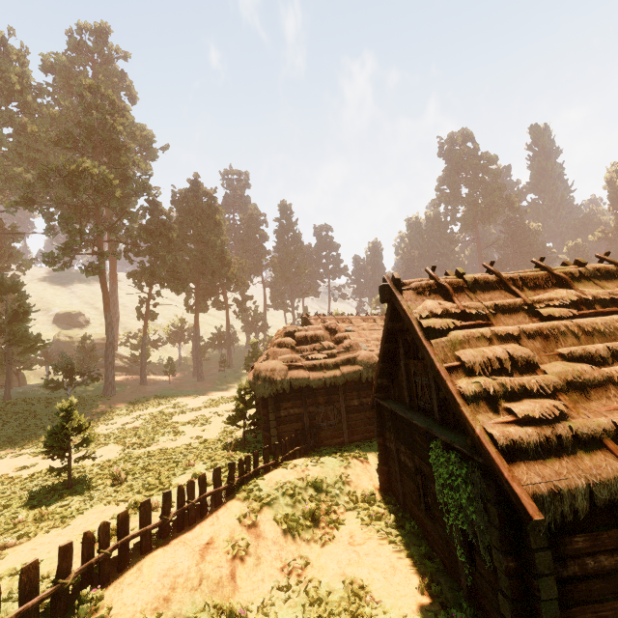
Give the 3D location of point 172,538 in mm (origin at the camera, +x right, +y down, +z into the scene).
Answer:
(-3755, 6303, 8492)

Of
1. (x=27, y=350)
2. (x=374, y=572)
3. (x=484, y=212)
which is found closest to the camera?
(x=374, y=572)

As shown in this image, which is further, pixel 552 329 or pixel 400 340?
pixel 400 340

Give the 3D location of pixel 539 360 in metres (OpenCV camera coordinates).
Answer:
(5.35, 1.20, 7.17)

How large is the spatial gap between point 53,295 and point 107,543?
90.4 metres

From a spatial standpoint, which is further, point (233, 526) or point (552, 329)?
point (233, 526)

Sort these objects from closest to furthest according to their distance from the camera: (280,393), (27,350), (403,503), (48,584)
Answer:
(48,584)
(403,503)
(280,393)
(27,350)

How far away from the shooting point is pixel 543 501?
4898 mm

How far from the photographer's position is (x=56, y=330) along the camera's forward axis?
61656 mm

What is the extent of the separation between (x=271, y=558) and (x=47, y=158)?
57025 millimetres

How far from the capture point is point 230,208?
71.8 m

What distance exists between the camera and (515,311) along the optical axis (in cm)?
852

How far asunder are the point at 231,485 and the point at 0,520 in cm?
787

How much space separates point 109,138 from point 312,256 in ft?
154

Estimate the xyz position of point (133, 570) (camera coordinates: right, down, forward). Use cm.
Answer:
(-414, 617, 730)

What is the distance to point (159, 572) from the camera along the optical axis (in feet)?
24.0

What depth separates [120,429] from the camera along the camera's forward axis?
22016 mm

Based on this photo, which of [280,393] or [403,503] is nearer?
[403,503]

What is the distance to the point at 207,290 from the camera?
4947cm

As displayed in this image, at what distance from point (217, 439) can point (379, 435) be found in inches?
390

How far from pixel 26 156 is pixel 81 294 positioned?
49.5m

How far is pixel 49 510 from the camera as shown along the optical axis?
1046 centimetres

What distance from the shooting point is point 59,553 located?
6180 millimetres
